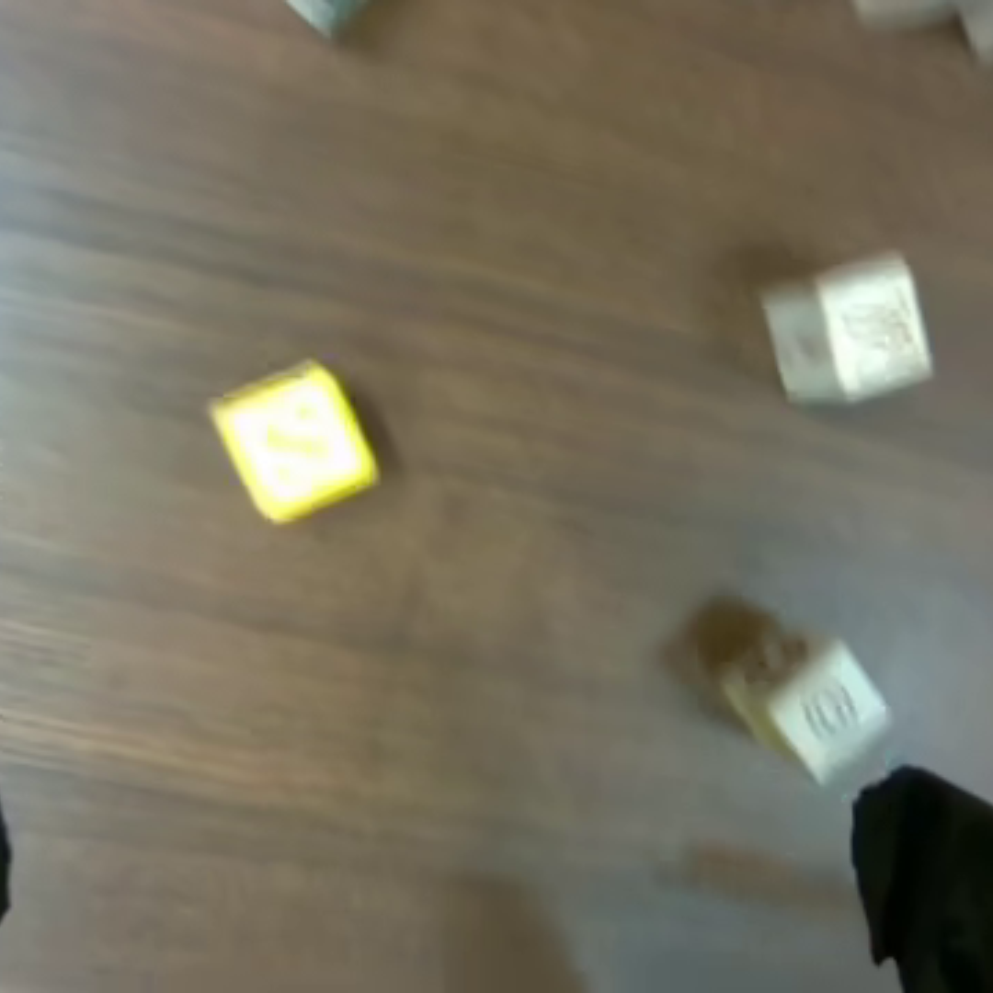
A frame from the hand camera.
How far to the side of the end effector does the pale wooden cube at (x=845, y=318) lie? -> 4 inches right
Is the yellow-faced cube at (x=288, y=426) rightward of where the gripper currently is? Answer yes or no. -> no
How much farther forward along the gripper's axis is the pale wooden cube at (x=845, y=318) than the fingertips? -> about 7 inches
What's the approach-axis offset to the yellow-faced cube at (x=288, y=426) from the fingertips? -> about 5 inches
